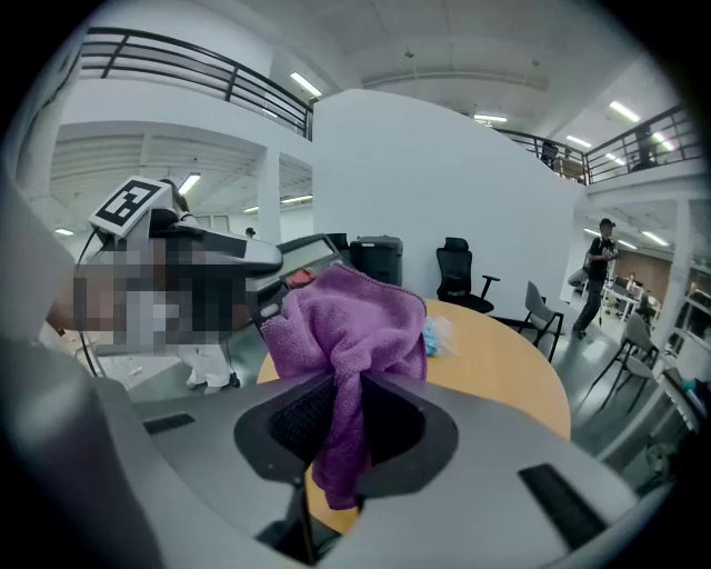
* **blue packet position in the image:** 431,330
